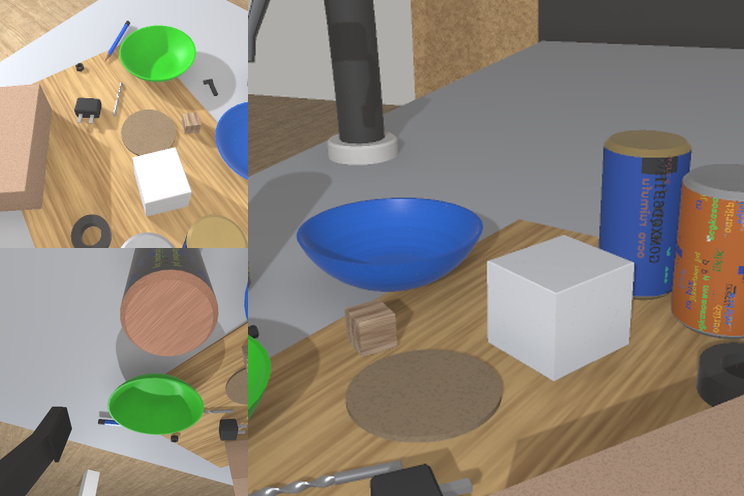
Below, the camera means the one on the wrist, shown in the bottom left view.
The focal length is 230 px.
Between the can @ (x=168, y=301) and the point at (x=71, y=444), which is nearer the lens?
can @ (x=168, y=301)
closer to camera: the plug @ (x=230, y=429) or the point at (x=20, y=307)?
point at (x=20, y=307)
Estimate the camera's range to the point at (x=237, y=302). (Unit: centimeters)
25.6
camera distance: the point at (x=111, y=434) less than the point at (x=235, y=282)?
No
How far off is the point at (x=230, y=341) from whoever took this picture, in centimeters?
29.2
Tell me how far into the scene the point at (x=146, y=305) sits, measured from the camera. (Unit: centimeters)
14.2
